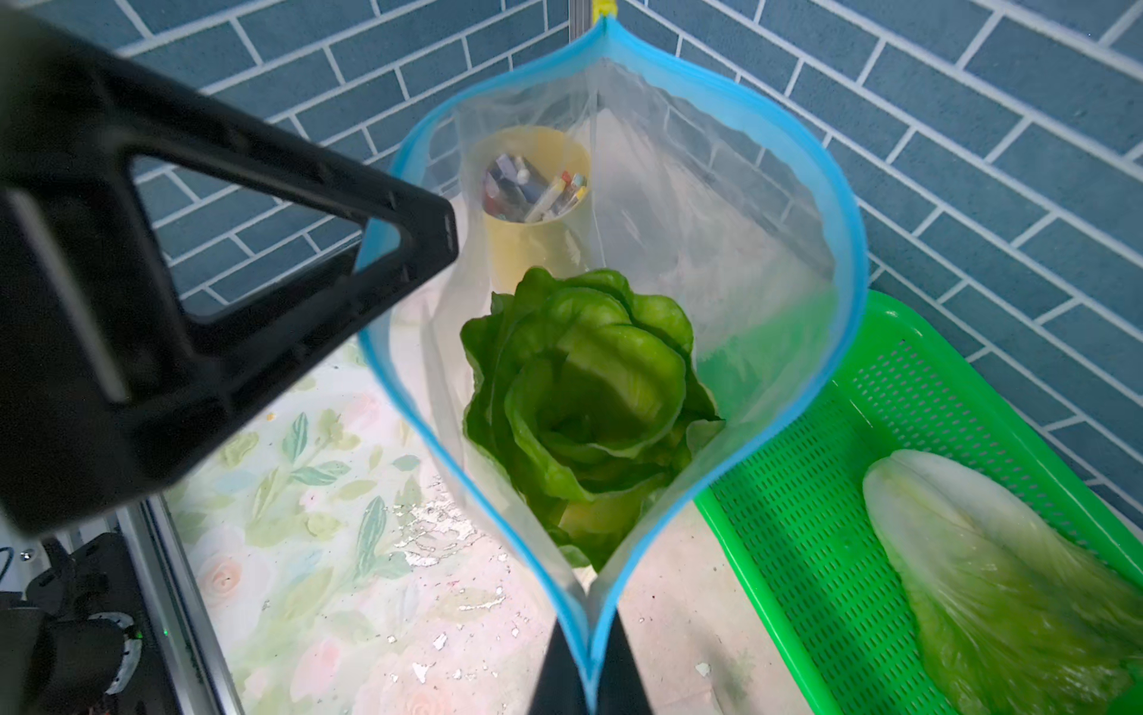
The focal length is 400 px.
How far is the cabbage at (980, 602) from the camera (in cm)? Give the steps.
Physical size ≈ 14.0 cm
Edge pixels: (928, 672), (1043, 520)
Size in pixels = √((1043 - 928)² + (672 - 520)²) = 191 px
Distance = focal length × physical size / size in pixels = 400 × 14.0 / 191 = 29.3 cm
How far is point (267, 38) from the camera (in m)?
0.372
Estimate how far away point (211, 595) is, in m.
0.355
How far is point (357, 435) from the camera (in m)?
0.415
